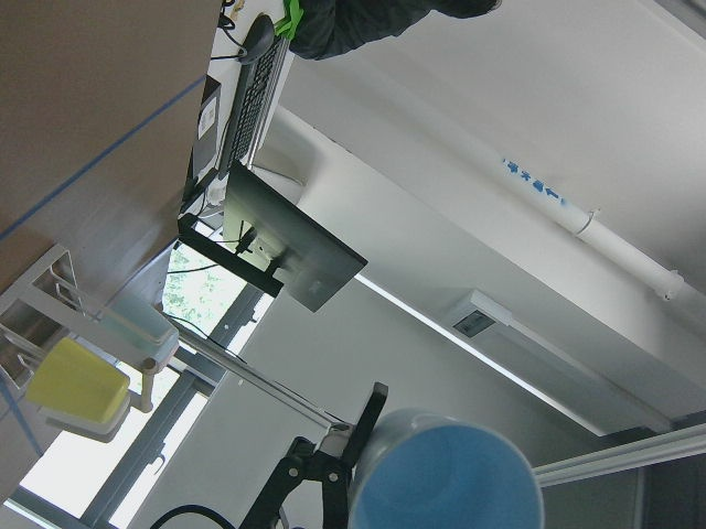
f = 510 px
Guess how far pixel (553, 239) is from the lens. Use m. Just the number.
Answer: 2.551
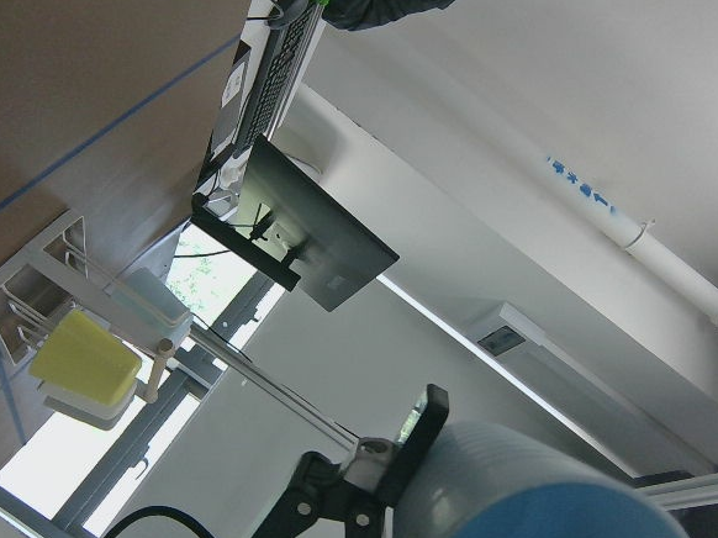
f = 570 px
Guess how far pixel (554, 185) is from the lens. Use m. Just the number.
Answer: 2.479
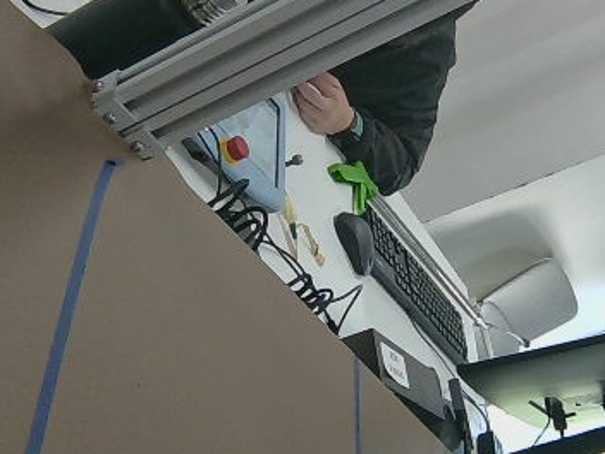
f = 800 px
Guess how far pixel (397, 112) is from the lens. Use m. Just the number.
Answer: 1.499
